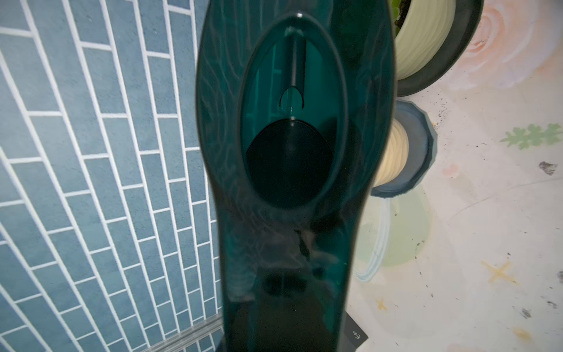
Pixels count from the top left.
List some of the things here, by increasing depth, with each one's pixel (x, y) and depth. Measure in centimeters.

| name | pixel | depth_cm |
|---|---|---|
| cream ribbed plant pot | [427, 23] | 19.4 |
| black plastic part | [466, 19] | 20.9 |
| clear curved plastic part | [380, 239] | 34.7 |

